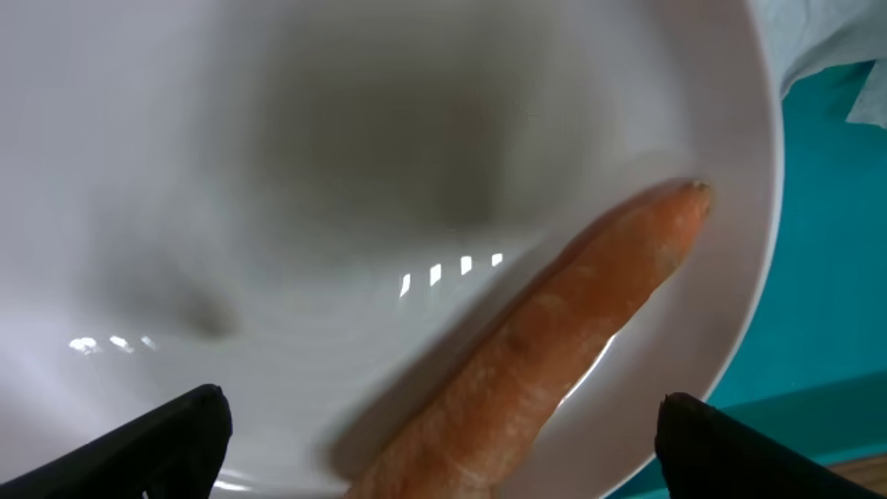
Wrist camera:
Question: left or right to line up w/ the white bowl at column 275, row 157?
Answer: Left.

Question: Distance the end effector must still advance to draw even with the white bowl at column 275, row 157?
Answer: Still 2.1cm.

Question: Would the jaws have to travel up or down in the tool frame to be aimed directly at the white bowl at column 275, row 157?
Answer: Shift up.

